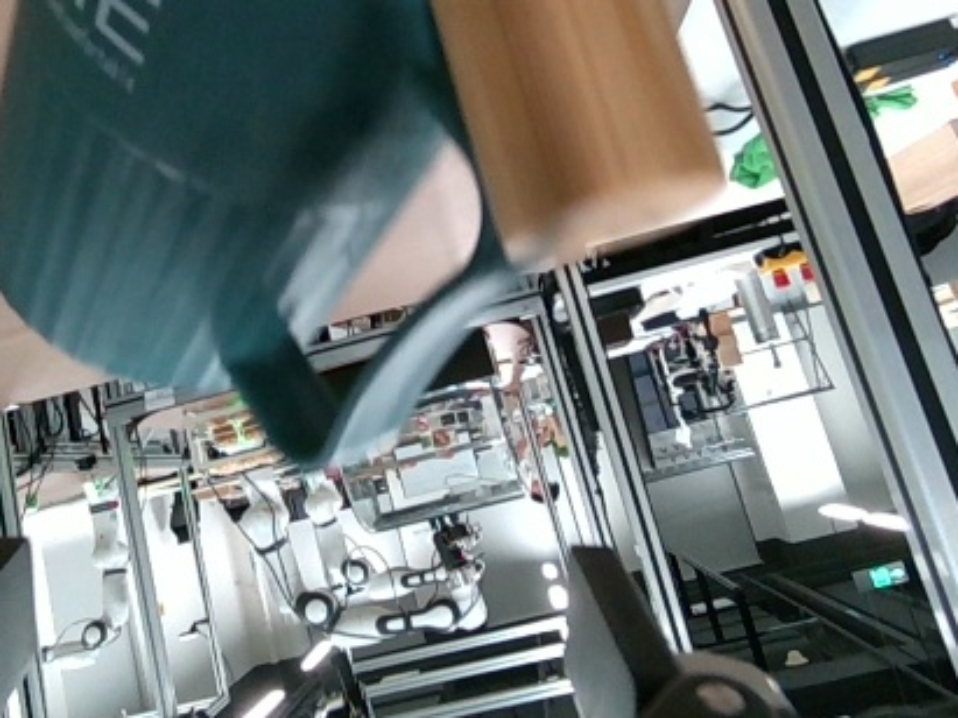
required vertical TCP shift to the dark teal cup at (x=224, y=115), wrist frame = Up 3.3 inches
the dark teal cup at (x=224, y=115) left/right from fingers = Left 0.3 inches
